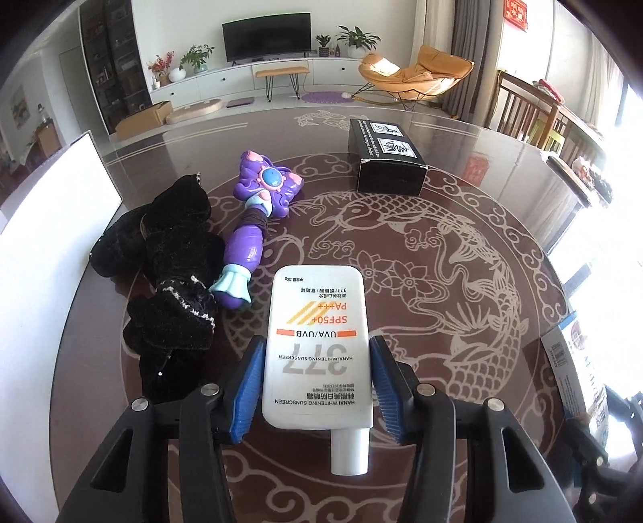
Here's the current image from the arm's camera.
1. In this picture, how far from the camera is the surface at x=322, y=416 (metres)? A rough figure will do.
0.09 metres
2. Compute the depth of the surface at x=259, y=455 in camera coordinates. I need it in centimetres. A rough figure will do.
9 centimetres
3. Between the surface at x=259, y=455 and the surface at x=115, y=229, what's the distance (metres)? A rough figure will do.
0.18 metres
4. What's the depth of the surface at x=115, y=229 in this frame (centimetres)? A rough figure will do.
14 centimetres
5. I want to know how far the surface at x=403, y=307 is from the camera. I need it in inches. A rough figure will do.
5 inches
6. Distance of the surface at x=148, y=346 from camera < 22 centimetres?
yes
